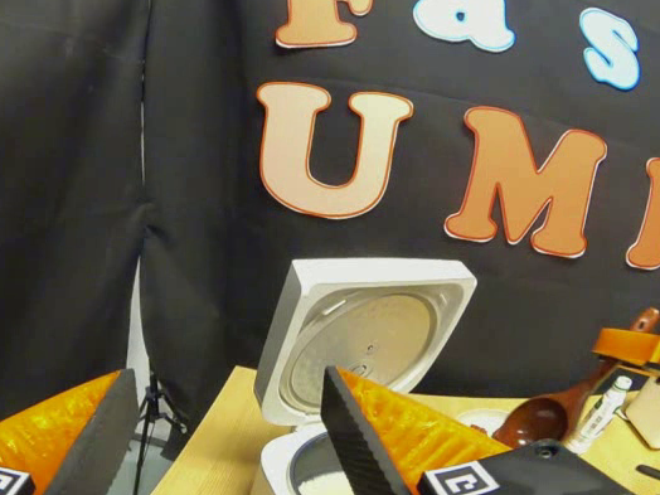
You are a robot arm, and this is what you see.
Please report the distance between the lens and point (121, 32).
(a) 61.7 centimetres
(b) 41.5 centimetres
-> a
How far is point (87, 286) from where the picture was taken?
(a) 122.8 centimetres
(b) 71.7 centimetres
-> b
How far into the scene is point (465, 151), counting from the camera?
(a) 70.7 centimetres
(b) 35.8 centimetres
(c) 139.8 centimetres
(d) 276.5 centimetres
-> a
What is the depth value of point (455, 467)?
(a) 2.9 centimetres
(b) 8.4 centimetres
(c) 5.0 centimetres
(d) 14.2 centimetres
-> b
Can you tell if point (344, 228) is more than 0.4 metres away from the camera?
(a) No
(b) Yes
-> b
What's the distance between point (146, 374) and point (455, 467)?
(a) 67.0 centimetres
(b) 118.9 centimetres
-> b
